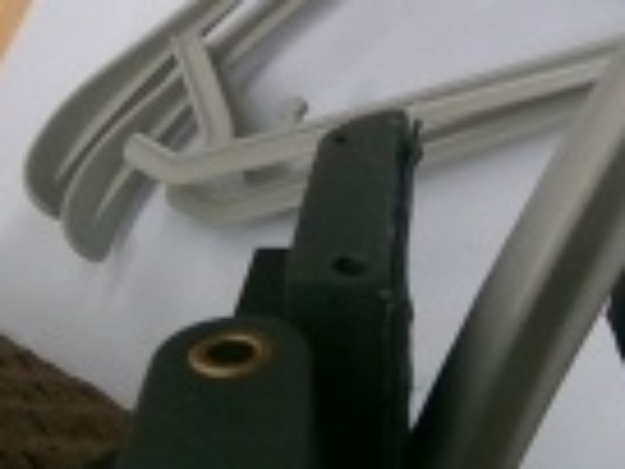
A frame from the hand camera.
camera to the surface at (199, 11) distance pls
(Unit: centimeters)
Approx. 33.0 cm.
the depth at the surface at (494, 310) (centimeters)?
Approx. 8.4 cm.
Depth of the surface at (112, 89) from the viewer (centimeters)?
Approx. 33.3 cm.
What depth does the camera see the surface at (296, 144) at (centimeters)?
Approx. 29.6 cm.
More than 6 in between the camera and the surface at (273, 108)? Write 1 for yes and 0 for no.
1
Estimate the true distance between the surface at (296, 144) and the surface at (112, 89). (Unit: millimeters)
Approx. 75 mm.
